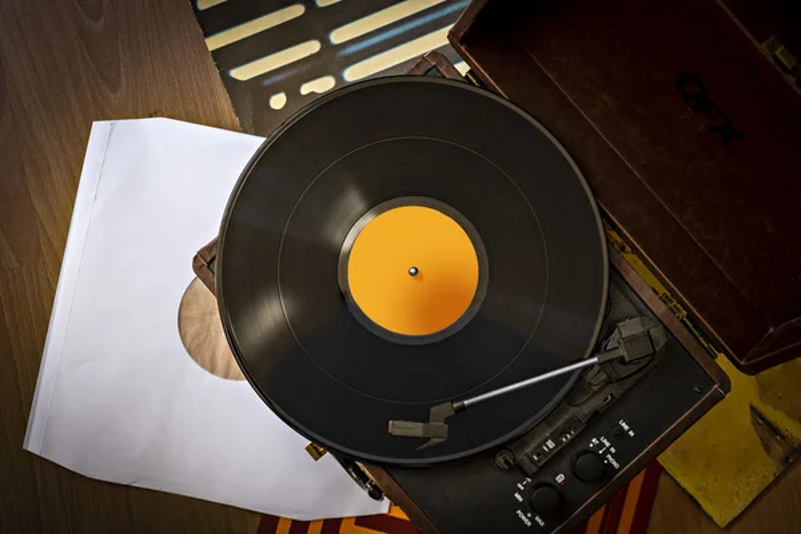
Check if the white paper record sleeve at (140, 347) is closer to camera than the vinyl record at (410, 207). No
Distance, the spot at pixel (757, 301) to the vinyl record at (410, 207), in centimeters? 27.0 centimeters
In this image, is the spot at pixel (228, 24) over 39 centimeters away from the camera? Yes
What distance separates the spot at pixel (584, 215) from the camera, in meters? 0.709 meters
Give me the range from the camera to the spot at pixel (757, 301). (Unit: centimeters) 73.3 centimeters
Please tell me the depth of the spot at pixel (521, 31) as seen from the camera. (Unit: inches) 29.5 inches
